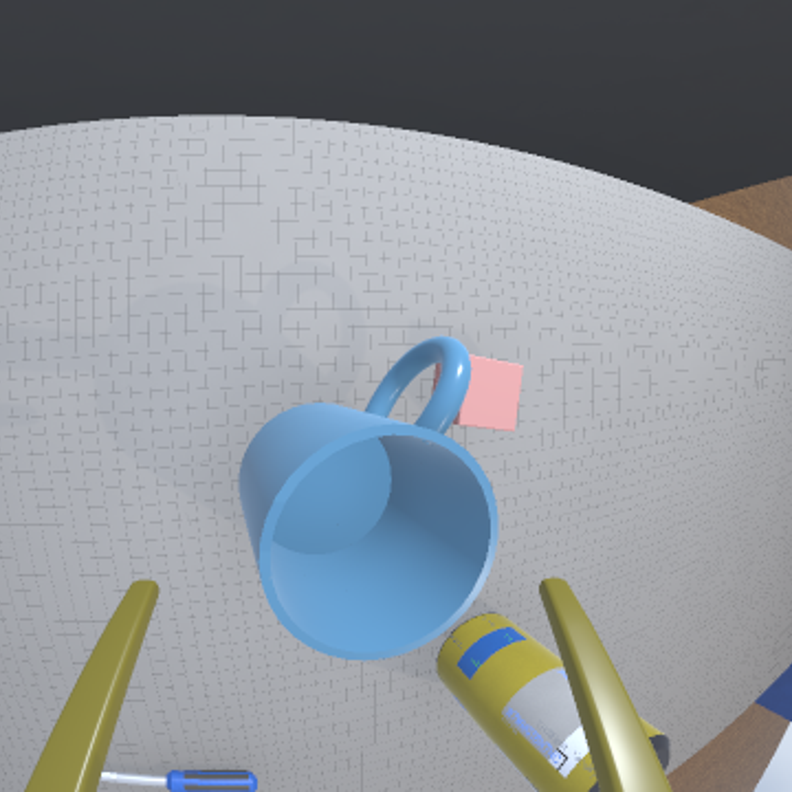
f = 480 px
In the direction the gripper is pointing, how far off is the mug? A rough figure will do. Reply in plain English.
Answer: The gripper's remaining advance to be level with the mug is 88 mm.
In the direction the gripper is pointing, how far off is the block? A rough figure will do. Reply in plain English.
Answer: The gripper's remaining advance to be level with the block is 100 mm.
In the direction the gripper is pointing, how far off is the can? A rough figure will do. Reply in plain English.
Answer: The gripper's remaining advance to be level with the can is 7 mm.
In the direction the gripper is pointing, how far off is pixel (117, 372)? A rough figure will do. Reply in plain English.
Answer: The gripper's remaining advance to be level with pixel (117, 372) is 91 mm.
In the direction the gripper is pointing, how far off is pixel (562, 515)? A rough figure will do. Reply in plain English.
Answer: The gripper's remaining advance to be level with pixel (562, 515) is 115 mm.
